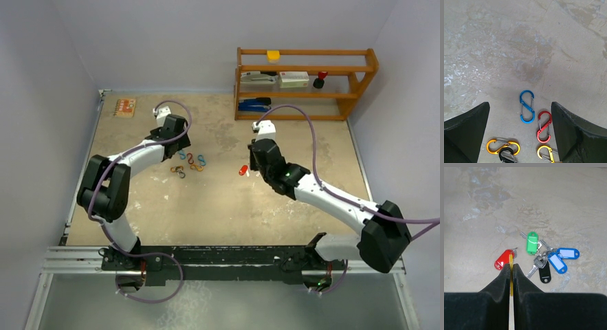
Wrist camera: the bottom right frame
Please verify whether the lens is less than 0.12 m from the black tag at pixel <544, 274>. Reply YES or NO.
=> NO
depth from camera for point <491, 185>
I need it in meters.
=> Approx. 0.329 m
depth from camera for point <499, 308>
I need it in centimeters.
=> Approx. 4.6 cm
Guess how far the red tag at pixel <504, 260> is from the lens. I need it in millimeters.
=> Approx. 297 mm
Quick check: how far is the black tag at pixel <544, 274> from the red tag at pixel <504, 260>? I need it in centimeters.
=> Approx. 8.6 cm
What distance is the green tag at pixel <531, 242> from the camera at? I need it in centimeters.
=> Approx. 30.6 cm
